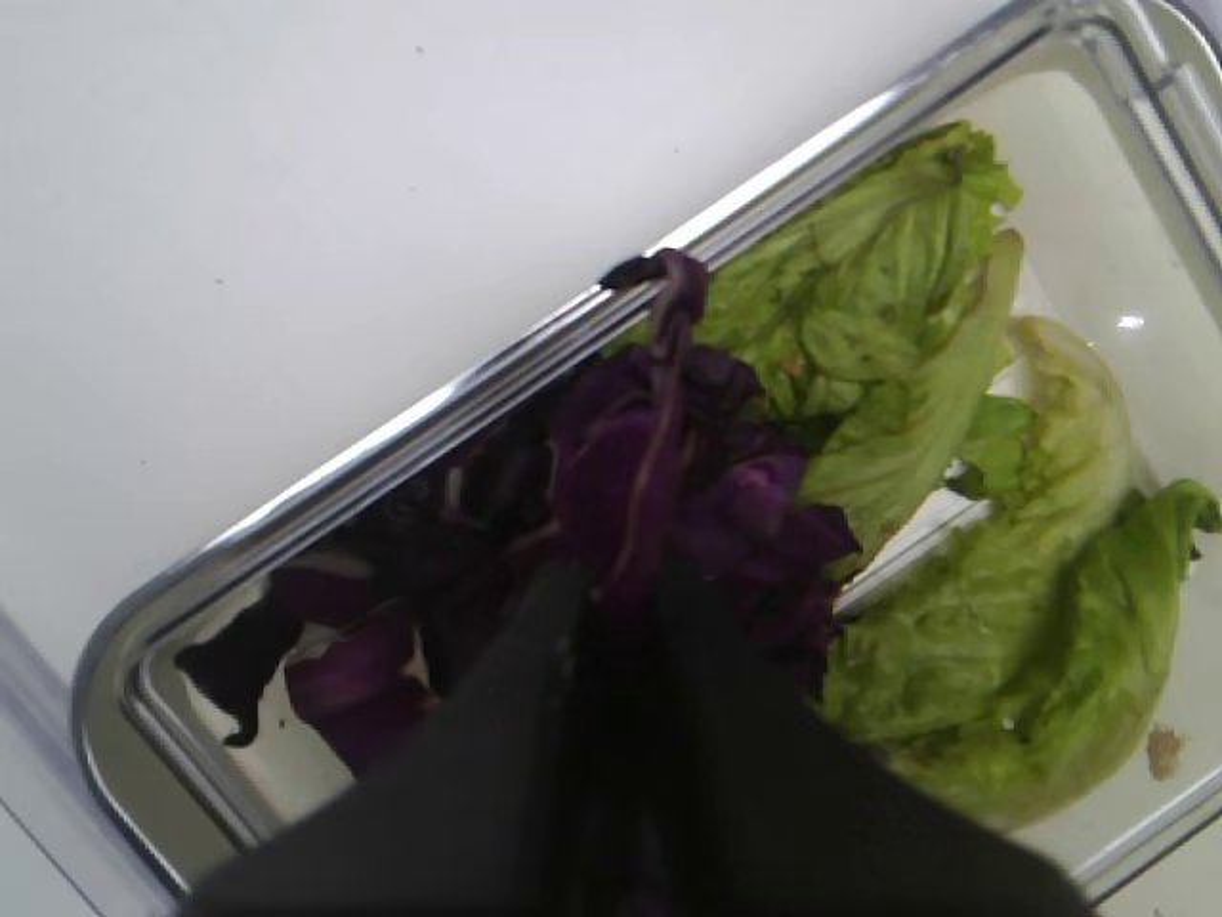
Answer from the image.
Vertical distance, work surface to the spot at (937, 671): 0.02 m.
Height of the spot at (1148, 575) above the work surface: 0.03 m.
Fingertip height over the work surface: 0.08 m.
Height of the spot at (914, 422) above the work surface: 0.02 m.
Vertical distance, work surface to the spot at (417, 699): 0.02 m.
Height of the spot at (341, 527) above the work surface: 0.03 m.
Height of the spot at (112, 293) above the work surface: 0.00 m.
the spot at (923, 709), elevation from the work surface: 0.02 m.
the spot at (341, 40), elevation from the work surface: 0.00 m.
